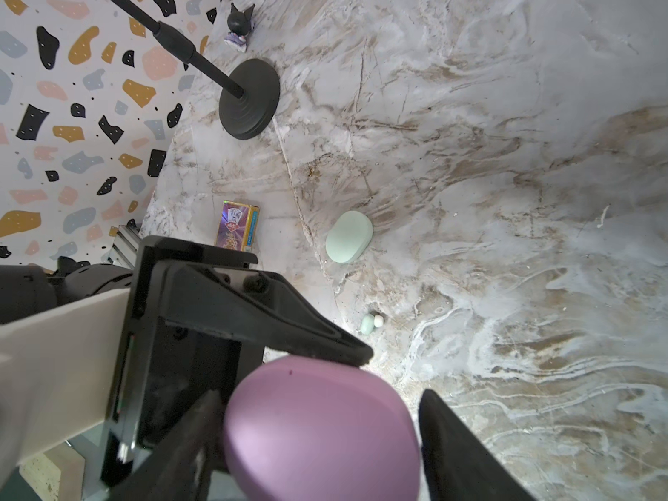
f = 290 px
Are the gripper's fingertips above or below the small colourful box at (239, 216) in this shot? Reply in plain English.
The gripper's fingertips appear below the small colourful box at (239, 216) in the shot.

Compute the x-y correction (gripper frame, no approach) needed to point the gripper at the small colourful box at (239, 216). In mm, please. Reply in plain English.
In the end effector's frame, pointing the fingers straight at the small colourful box at (239, 216) calls for a shift of 112 mm to the left and 67 mm down.

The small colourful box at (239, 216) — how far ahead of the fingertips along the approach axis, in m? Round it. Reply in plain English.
The axial distance from the jaws to the small colourful box at (239, 216) is 0.33 m.

